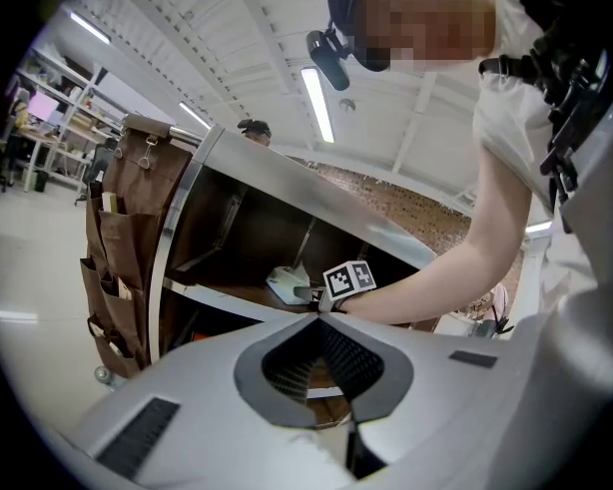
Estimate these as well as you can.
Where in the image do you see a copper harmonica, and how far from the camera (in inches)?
This image doesn't seem to have a copper harmonica in it.
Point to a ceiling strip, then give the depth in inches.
[317, 102], 50.8 inches
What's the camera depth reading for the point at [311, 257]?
28.3 inches
